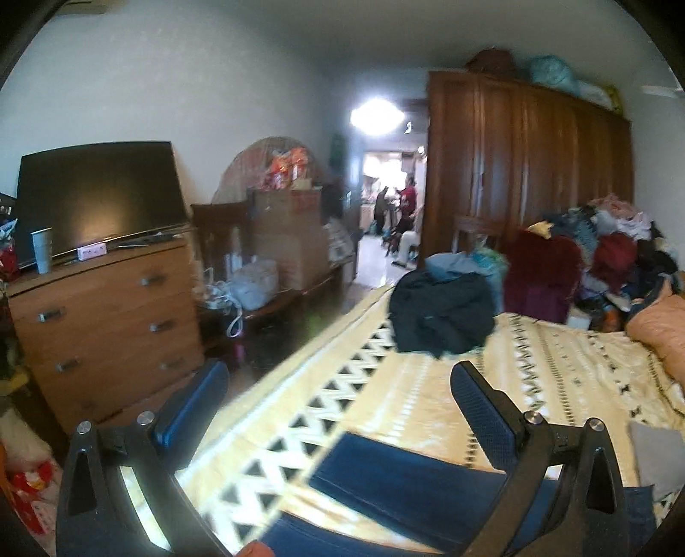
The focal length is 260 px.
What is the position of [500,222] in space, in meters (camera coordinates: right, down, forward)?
(1.325, -0.543, 1.852)

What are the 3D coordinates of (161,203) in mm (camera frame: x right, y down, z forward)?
(-831, -390, 966)

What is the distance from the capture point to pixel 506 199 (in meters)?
1.809

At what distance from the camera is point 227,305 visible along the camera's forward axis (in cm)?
125.2

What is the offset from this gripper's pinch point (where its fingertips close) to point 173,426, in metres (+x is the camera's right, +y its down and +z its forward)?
(-0.054, 0.010, -0.066)

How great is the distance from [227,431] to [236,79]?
2022 millimetres

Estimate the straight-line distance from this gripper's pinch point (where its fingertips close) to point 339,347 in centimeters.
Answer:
68.8

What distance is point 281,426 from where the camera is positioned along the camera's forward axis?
48.5 cm

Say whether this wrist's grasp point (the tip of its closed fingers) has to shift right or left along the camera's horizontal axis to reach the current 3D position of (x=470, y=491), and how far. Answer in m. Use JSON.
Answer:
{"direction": "right", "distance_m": 0.245}

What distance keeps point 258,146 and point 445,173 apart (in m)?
1.550

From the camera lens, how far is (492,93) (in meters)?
1.531

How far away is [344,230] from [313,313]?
2.644 ft

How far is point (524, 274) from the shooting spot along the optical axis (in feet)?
4.559

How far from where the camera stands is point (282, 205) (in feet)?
5.192

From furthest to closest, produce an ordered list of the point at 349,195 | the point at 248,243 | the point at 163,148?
the point at 349,195 > the point at 248,243 > the point at 163,148

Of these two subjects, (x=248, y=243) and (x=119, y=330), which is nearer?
(x=119, y=330)

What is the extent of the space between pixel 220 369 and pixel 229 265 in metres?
1.528

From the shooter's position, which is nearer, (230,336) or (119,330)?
(119,330)

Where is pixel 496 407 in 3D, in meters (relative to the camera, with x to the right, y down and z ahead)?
(0.052, 0.040, 0.071)

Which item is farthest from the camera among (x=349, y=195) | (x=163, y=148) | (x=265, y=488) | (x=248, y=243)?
(x=349, y=195)

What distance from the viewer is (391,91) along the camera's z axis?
89.15 inches

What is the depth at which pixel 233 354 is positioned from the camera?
4.423 feet

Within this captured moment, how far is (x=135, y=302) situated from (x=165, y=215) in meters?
0.453

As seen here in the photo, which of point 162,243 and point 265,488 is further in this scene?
point 162,243

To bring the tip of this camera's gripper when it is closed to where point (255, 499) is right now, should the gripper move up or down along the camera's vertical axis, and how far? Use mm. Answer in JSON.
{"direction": "down", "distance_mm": 314}

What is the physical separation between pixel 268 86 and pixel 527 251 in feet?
7.345

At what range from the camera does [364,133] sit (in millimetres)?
2755
